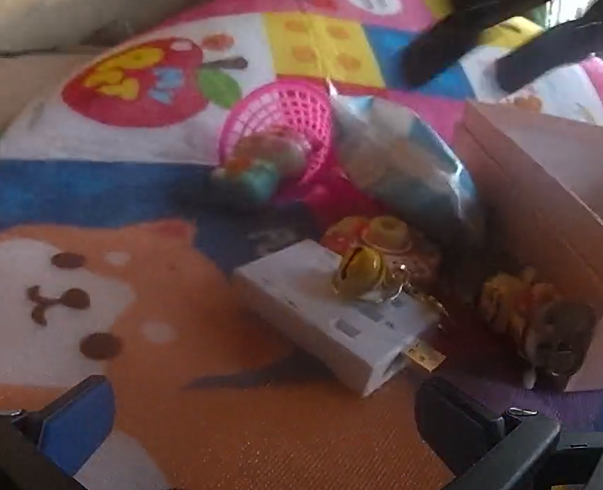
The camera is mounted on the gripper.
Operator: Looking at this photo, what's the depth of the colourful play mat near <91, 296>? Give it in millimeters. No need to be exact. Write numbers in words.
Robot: Two hundred fifteen millimetres.
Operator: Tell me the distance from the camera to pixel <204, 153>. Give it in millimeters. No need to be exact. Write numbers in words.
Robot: Three hundred forty-five millimetres.
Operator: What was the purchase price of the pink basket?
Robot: The photo does not show what the pink basket cost, so I cannot tell.
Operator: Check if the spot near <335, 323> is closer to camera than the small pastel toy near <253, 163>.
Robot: Yes.
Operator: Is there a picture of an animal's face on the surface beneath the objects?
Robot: Yes, an animal's face is printed on the surface.
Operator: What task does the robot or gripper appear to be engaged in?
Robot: Picking up or sorting small items
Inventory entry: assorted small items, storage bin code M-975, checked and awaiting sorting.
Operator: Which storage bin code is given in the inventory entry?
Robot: M-975
